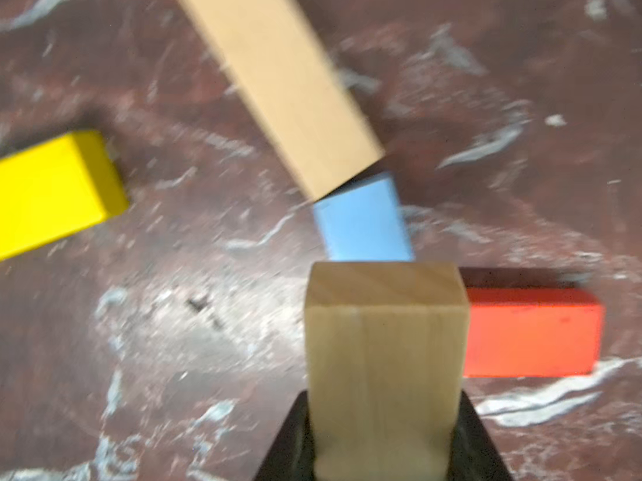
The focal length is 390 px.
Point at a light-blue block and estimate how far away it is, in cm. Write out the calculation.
Location: (362, 229)
Opposite edges: (323, 238), (400, 215)
Size in the image = √((400 - 323)² + (238 - 215)²) = 80 px
True size ≈ 2.9 cm
Distance from the camera = focal length × true size / size in the image = 390 × 2.9 / 80 = 14.1 cm
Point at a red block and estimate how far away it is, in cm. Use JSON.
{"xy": [533, 328], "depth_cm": 15.3}
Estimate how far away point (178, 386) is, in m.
0.169
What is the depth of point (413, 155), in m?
0.154
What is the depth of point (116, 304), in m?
0.161
